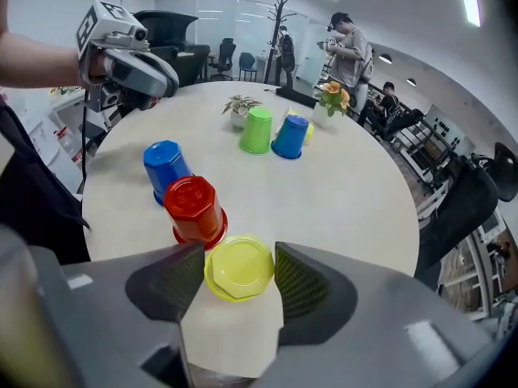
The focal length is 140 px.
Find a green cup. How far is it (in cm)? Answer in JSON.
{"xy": [255, 140], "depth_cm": 26.5}
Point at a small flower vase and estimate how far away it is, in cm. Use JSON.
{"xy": [320, 117], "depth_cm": 39.7}
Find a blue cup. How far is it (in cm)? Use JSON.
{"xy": [164, 163], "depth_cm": 14.3}
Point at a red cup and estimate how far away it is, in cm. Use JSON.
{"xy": [191, 201], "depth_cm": 11.7}
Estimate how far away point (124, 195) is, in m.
0.191
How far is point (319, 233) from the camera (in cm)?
18.7
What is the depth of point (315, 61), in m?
3.529
